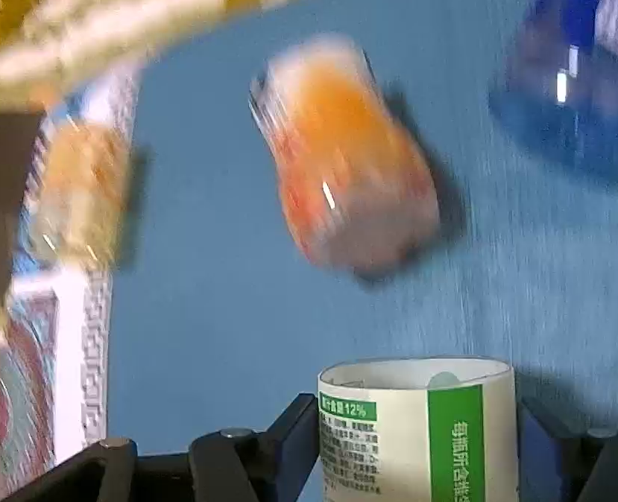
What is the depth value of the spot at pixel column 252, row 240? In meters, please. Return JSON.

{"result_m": 0.285}

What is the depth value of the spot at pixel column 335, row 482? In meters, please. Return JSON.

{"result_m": 0.126}

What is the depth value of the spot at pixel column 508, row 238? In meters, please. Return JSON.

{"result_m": 0.215}

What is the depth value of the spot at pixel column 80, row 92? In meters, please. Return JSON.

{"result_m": 0.424}

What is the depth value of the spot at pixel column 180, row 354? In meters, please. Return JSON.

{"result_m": 0.295}

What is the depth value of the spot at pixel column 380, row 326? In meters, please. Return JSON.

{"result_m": 0.236}

